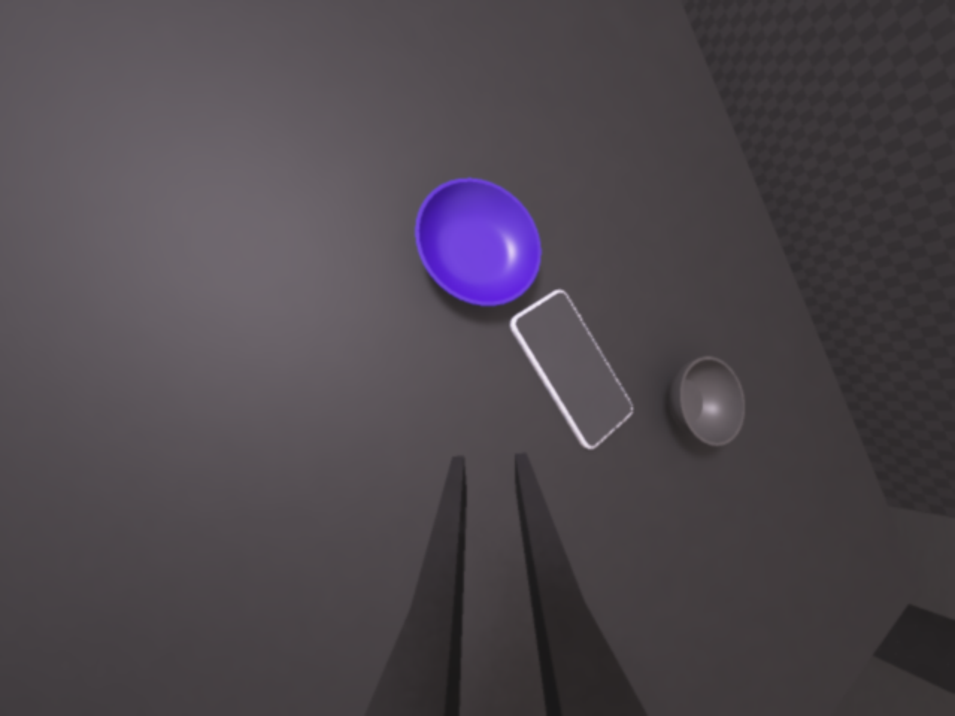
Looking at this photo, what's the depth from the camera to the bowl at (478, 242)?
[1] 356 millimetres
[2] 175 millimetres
[1] 356 millimetres
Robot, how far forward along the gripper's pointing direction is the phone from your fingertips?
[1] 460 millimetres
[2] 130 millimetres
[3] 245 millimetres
[3] 245 millimetres
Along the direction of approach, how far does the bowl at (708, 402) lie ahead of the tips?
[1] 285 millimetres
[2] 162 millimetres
[1] 285 millimetres
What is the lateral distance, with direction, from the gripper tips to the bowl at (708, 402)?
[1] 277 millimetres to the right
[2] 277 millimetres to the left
[1] 277 millimetres to the right
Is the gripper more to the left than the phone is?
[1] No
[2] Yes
[2] Yes
